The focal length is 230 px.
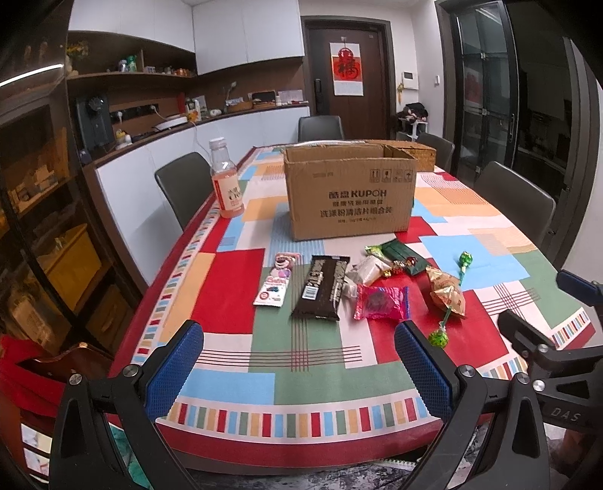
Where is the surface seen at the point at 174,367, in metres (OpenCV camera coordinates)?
(-0.050, 0.045, 0.076)

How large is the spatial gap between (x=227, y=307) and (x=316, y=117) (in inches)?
75.08

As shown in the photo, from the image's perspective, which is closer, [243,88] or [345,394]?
[345,394]

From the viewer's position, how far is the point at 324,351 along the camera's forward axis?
254 mm

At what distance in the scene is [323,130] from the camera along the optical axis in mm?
1734

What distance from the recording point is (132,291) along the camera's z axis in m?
0.98

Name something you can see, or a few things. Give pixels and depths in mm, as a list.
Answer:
- pink drink bottle (225, 181): 494 mm
- pink wrapper (380, 302): 277 mm
- dark chocolate bar (320, 288): 314 mm
- gold packet (446, 290): 256 mm
- open cardboard box (350, 193): 374 mm
- pink bear packet (277, 279): 345 mm

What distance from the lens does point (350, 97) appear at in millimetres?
2117

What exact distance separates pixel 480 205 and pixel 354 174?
47.0cm

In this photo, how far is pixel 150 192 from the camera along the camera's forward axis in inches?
39.21

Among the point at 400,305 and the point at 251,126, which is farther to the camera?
the point at 251,126

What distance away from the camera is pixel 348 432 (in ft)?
0.57

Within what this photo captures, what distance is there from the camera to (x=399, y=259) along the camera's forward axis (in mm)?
356

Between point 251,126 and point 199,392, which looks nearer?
point 199,392

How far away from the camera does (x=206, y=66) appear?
1497 millimetres

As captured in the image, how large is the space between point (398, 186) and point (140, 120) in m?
1.91

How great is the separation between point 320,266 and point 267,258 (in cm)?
10.5

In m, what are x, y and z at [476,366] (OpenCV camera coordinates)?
(0.216, 0.134, 0.196)
